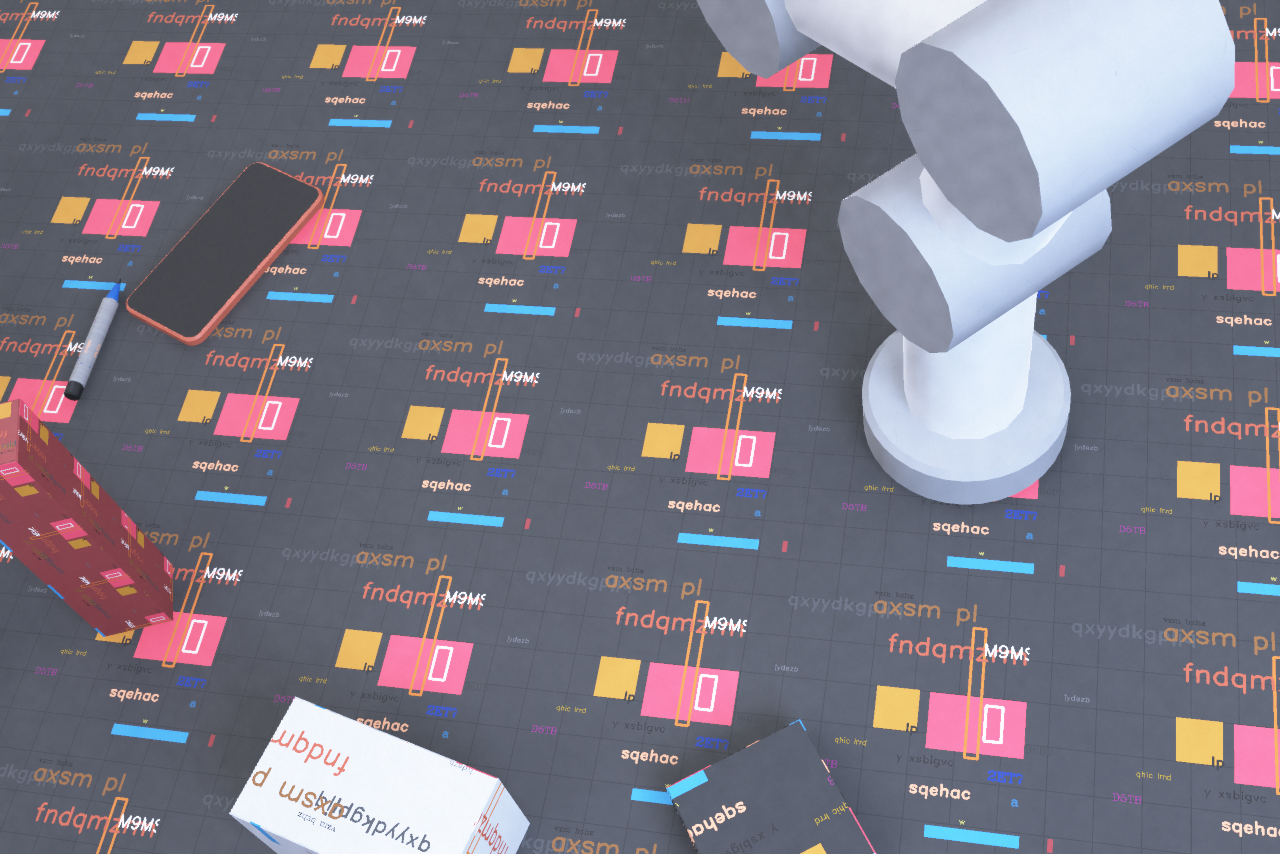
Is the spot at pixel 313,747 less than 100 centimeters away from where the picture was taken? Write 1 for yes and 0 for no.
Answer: 1
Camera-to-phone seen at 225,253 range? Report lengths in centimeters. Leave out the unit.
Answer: 107.2
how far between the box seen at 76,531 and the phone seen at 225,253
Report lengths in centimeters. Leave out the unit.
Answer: 29.4
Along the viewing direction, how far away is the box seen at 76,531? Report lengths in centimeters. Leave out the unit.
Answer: 83.6
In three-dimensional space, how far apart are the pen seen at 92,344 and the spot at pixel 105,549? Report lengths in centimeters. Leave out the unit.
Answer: 23.5
